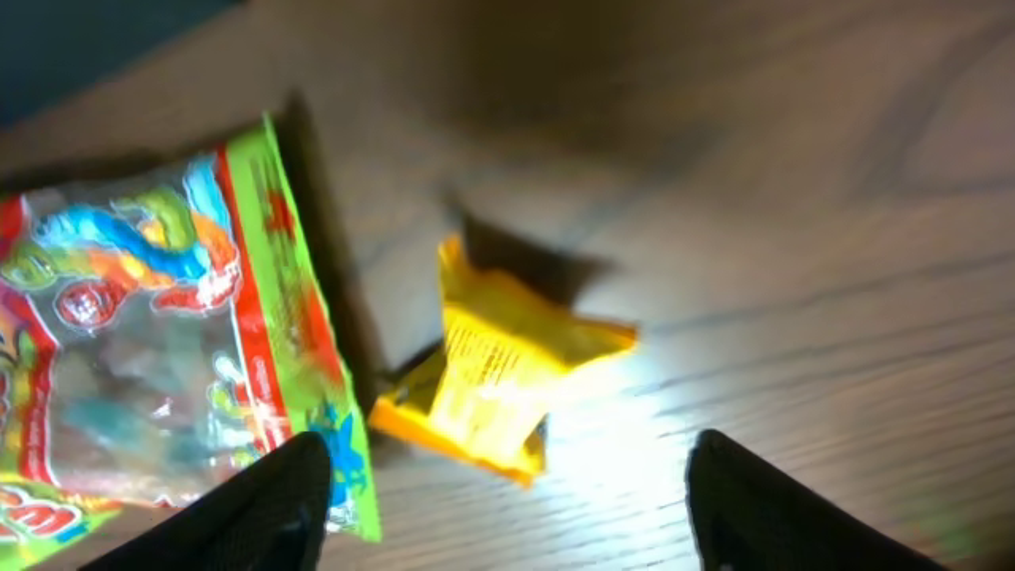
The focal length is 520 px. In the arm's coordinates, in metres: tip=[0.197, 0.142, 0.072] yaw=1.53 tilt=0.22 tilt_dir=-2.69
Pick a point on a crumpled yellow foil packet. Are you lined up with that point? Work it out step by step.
Crumpled yellow foil packet: at (500, 381)
Spot straight below the gripper: (523, 365)
Gap right in the picture ≈ -0.007 m
Gap up in the picture ≈ -0.006 m
Picture right, in the arm's axes = (cos(yaw), sin(yaw)) = (cos(1.53), sin(1.53)) = (0.041, 0.999)
Picture up, in the arm's axes = (-sin(yaw), cos(yaw)) = (-0.999, 0.041)
Move = gap right × picture right + gap up × picture up = -0.007 × (0.041, 0.999) + (-0.006) × (-0.999, 0.041) = (0.006, -0.007) m
New position = tip + move = (0.197, 0.142) + (0.006, -0.007) = (0.203, 0.135) m
Length of the move = √(0.006² + (-0.007)²) = 0.009 m
Lined up (within 0.02 m)? 0.009 < 0.02, so yes
